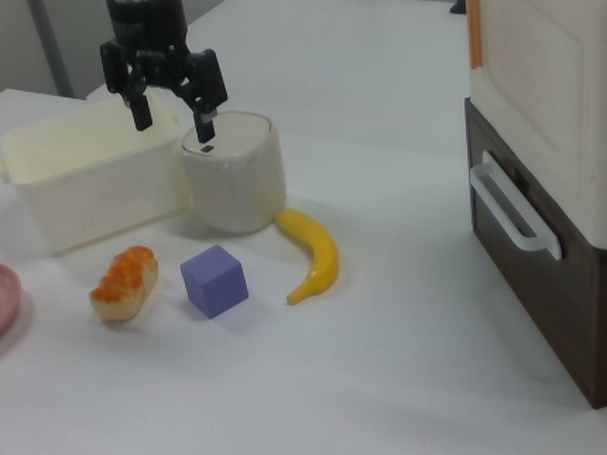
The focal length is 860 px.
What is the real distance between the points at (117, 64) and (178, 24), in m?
0.108
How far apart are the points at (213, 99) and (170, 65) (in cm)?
5.8
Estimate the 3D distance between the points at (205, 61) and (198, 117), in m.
0.067
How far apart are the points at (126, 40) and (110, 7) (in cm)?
3.5
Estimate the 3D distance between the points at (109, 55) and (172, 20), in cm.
10.7
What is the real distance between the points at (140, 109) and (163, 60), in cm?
9.4
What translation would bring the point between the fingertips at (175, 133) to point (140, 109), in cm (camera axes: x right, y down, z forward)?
-4.1, -2.8, 0.7
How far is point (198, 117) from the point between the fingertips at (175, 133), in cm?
5.9
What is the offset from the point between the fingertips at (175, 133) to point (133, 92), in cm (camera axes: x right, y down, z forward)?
-4.4, -4.4, -1.6
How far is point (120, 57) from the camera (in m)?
0.943
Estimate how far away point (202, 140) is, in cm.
93.2
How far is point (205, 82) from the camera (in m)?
0.885
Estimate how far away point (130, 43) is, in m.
0.876
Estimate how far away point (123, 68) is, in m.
0.961
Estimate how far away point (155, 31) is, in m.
0.869
